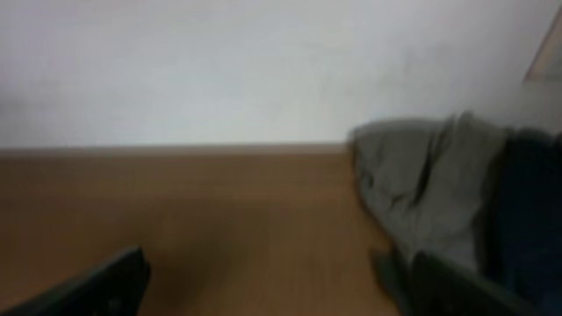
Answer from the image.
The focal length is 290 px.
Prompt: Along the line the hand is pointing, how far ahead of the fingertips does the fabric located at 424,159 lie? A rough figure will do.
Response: Around 0.35 metres to go.

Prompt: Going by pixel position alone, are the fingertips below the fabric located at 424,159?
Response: Yep.

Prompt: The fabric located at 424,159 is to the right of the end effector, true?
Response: yep

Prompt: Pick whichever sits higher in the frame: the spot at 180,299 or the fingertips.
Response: The fingertips are higher in the frame.

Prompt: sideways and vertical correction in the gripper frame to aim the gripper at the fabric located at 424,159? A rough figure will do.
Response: It's 0.24 metres to the right and 0.13 metres down.

